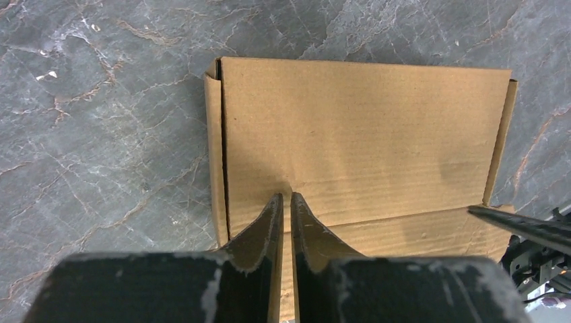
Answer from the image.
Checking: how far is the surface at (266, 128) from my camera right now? 13.8 centimeters
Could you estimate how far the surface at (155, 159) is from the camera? 17.1 centimeters
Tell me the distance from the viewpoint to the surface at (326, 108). 14.4 centimeters
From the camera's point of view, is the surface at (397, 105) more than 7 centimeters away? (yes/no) yes
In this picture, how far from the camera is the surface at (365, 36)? 19.1 centimeters
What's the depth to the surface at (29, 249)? 16.4 centimeters
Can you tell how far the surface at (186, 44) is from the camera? 15.9 centimeters
